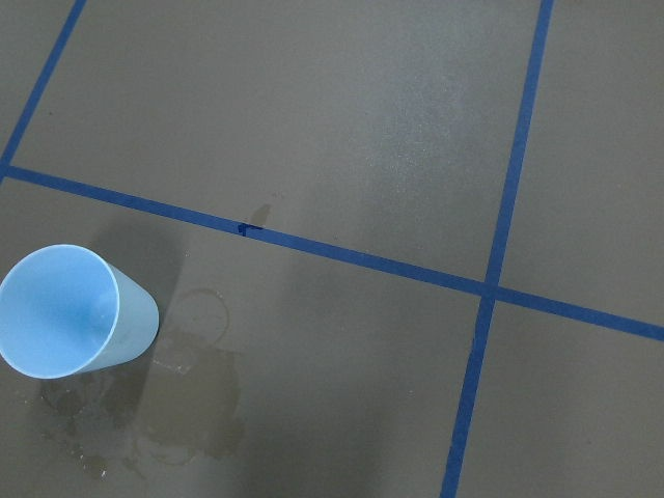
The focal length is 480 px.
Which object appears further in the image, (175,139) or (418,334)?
(175,139)

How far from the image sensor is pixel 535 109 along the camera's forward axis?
37.5cm

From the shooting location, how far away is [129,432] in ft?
1.11

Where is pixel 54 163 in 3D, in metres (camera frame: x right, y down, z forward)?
(-0.226, -0.068, 0.389)

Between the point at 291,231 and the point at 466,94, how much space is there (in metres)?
0.18

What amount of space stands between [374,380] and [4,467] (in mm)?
269

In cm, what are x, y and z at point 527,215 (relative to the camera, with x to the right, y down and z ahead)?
(14.5, -2.4, 35.6)

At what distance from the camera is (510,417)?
32.5 centimetres

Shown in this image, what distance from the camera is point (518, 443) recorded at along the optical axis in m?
0.32

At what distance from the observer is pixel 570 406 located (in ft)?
1.06

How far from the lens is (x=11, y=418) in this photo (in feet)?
1.13

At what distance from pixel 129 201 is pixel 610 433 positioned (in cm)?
38.6

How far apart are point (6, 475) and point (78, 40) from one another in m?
0.35

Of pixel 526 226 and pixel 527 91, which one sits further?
pixel 527 91

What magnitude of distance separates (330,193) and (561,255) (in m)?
0.18

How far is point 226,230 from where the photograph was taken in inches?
14.45

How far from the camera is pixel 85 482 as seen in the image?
1.088 ft

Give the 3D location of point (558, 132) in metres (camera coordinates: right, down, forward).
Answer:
(0.175, -0.089, 0.369)

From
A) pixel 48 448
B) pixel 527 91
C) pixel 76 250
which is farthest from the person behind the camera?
pixel 527 91

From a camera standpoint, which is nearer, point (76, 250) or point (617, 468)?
point (76, 250)

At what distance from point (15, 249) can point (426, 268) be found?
320mm

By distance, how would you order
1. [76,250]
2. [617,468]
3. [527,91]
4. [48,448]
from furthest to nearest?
[527,91]
[48,448]
[617,468]
[76,250]

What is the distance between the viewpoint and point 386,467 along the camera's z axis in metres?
0.32
